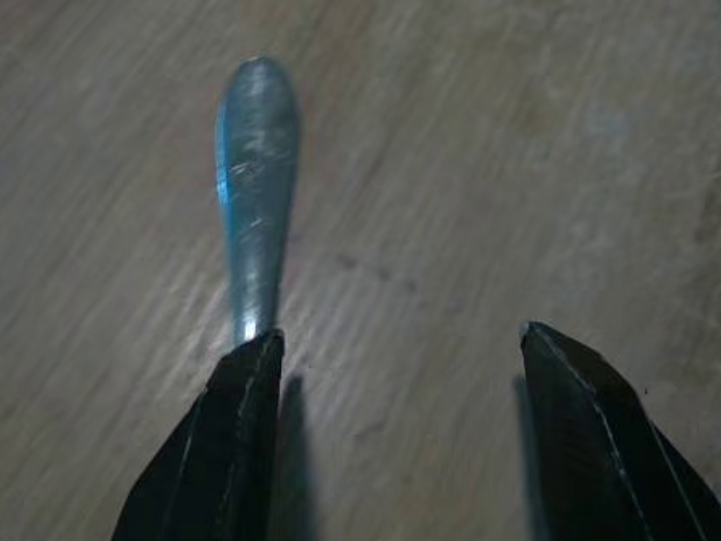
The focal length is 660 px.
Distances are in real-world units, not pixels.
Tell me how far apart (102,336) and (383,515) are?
7.3 cm

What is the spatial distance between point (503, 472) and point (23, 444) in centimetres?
10.0

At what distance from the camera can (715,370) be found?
148 millimetres

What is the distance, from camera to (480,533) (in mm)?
130

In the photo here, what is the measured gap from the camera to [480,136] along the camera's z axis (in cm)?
17.2

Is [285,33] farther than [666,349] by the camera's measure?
Yes

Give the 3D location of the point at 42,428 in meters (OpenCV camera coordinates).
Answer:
(-0.067, 0.034, 0.137)

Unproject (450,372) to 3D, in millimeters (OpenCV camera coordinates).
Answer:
(19, 22, 146)

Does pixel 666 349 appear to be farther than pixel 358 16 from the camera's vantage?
No

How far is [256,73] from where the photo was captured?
0.17 m

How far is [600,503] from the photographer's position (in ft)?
0.26

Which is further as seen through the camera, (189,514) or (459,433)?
(459,433)

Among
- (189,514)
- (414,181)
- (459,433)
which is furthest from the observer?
(414,181)

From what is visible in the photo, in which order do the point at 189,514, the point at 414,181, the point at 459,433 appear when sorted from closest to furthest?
the point at 189,514 < the point at 459,433 < the point at 414,181

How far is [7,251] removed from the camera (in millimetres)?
153

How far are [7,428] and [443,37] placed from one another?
0.481ft

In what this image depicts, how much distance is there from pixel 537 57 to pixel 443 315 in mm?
81

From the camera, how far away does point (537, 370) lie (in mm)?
107

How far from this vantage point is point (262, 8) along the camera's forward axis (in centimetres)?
18.5

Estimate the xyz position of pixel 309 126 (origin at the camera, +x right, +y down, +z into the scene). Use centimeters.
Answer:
(-1.4, -3.8, 17.2)

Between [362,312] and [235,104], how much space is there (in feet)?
0.21

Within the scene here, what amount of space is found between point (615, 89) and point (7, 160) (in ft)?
0.52

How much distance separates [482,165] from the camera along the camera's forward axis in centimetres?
16.8
